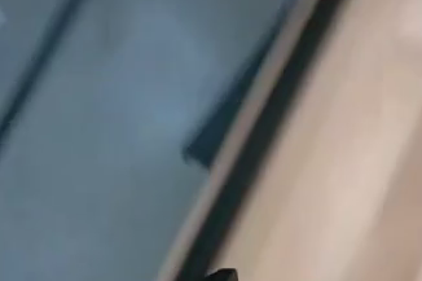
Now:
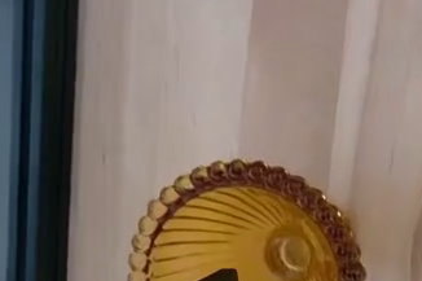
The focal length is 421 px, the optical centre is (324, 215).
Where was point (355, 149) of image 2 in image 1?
out of view
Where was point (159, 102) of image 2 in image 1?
[301, 240]
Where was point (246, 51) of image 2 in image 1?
[369, 230]
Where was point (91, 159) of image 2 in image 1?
[238, 258]
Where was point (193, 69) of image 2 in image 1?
[331, 228]
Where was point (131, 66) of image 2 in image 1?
[289, 211]
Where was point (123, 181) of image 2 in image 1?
out of view
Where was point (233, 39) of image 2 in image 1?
[363, 220]
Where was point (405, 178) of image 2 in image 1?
out of view
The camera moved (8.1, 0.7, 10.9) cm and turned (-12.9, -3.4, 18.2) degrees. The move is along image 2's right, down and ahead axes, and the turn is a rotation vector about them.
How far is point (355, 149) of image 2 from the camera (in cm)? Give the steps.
Match in image 1: out of view, so can't triangulate
Depth ~ 19.3 cm
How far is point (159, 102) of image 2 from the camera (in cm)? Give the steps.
Match in image 1: (301, 240)
Lens distortion: small
With the camera's turn undone = (301, 240) rotated by (12.9, 3.4, -18.2) degrees = (320, 148)
Parallax in x = 320 - 159 = 161 px
Pixels from centre = 320 - 324 = -4 px
Depth = (focal length * move right - pixels from centre * move ahead) / parallax = (421 * 8.1 - (-4) * 10.9) / 161 = (3410.1 - (-43.6)) / 161 = 3453.7 / 161 = 21.5 cm
